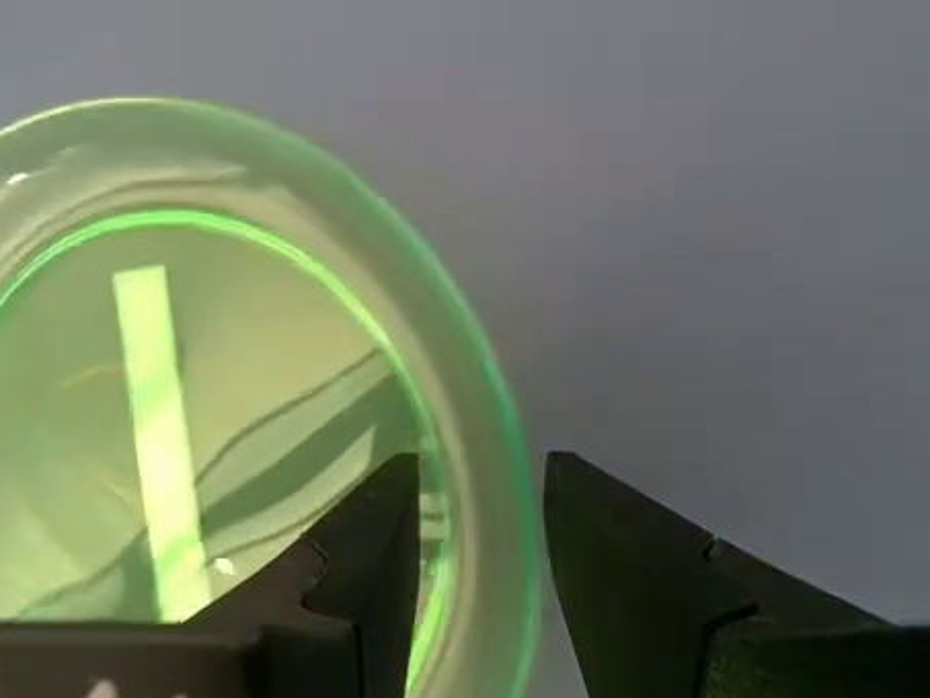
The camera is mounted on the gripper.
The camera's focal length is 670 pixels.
The lateral shift required before the jaws line up with the small translucent green plate at pixel x=167, y=391 is 2.3 inches left.
The forward offset of the small translucent green plate at pixel x=167, y=391 from the gripper's fingertips along the approach axis is 0.9 inches.
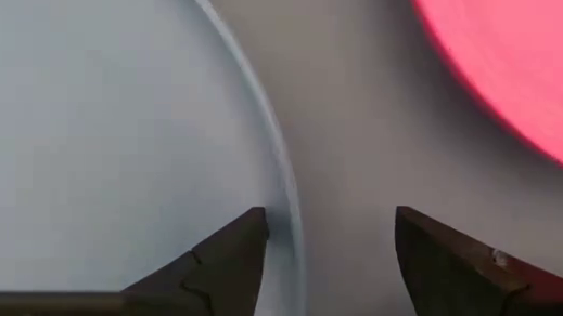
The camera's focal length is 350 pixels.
The lateral shift required before the jaws line up with the hot pink plate at pixel x=533, y=61 is 2.8 inches right.
The forward offset of the hot pink plate at pixel x=533, y=61 from the gripper's fingertips along the approach axis is 1.1 inches.
